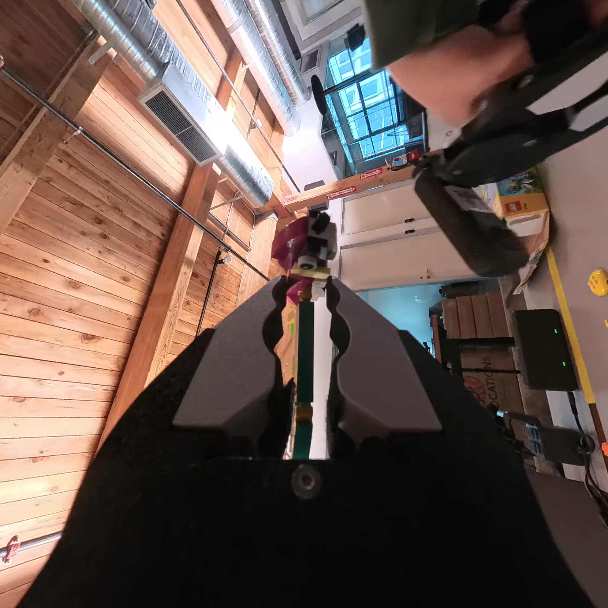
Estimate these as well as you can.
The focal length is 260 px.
Operator: Which is nearest the camera out of the yellow lego box at column 523, row 205 and the spot at column 287, row 321?
Robot: yellow lego box at column 523, row 205
Operator: Which is nearest the camera out of the spot at column 417, row 33 and the lego build at column 306, row 260?
Robot: lego build at column 306, row 260
Operator: Which is nearest the camera out of the spot at column 98, row 350 and the spot at column 273, row 99?
Robot: spot at column 98, row 350
Operator: Which is nearest the camera out of the spot at column 145, row 102 and the spot at column 269, row 60?
Robot: spot at column 145, row 102
Operator: Checking: how far is the spot at column 504, row 467 from my camera right now (feet)? Number only.
Robot: 0.2
Operator: What's the 3D distance the yellow lego box at column 523, row 205 to the lego build at column 306, row 260 (feet)? Number only.
Robot: 1.7
Operator: How much distance lies between the spot at column 417, row 33 and the spot at column 145, row 102, point to point (feet)? Number only.
Robot: 9.2
